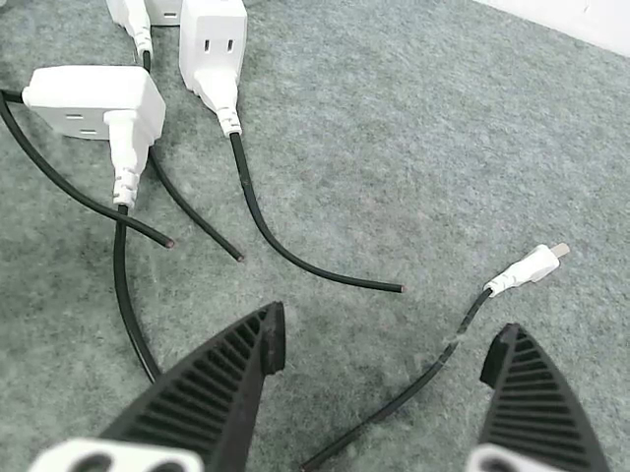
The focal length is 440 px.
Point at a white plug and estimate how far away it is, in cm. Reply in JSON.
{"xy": [114, 103], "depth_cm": 18.2}
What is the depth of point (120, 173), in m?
0.18
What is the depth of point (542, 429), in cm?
8.4
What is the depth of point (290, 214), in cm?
21.4
